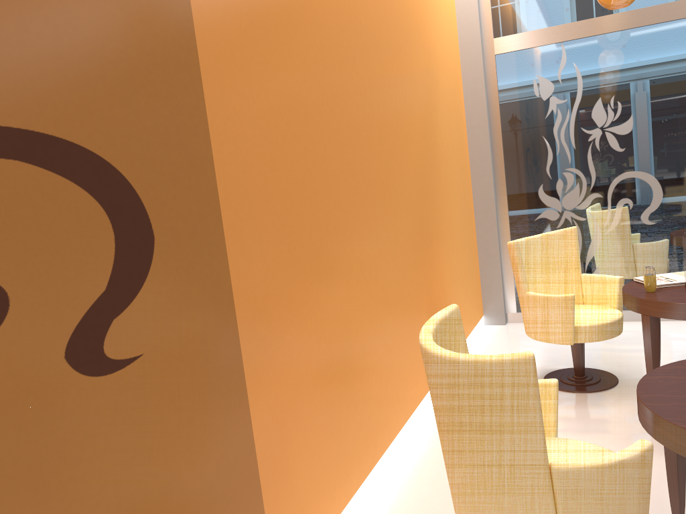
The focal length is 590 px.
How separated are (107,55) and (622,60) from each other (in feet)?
15.4

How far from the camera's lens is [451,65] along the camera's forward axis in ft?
16.7

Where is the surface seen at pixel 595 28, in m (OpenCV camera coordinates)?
(2.13, -1.93, 5.02)

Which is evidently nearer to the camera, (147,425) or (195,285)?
(147,425)

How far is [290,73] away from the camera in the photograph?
241cm

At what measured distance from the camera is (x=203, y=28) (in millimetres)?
1890

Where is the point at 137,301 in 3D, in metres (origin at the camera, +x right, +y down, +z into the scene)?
(-0.54, 0.12, 1.56)

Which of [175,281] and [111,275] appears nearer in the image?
[111,275]

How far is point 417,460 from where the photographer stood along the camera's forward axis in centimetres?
321

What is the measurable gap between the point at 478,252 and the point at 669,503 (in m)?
3.28

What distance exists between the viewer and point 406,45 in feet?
12.8

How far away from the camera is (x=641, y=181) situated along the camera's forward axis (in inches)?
200

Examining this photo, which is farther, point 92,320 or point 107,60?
point 107,60

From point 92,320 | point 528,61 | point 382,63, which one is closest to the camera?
point 92,320

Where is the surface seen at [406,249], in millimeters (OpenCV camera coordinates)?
(395, -48, 3667)

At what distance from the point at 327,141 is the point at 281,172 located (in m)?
0.48

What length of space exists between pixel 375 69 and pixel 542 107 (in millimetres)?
2542

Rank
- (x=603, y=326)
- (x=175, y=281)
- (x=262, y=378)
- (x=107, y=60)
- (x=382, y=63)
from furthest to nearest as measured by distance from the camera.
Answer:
(x=603, y=326) > (x=382, y=63) > (x=262, y=378) > (x=175, y=281) > (x=107, y=60)

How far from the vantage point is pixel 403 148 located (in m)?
3.72

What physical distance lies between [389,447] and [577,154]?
3.26 metres

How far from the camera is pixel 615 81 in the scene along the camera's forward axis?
5.03 metres

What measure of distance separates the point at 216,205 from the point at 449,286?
9.78ft

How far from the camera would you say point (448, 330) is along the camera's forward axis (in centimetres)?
221
